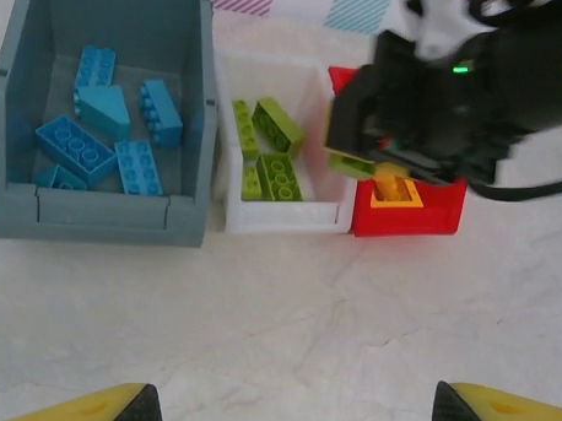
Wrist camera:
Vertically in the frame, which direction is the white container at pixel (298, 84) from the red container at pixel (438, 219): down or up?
up
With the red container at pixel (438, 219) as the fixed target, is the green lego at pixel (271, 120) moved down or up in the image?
down
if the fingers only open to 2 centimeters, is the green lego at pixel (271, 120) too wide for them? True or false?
true
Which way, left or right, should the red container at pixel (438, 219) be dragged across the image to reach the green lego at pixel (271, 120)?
left
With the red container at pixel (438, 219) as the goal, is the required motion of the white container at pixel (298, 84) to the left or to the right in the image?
right
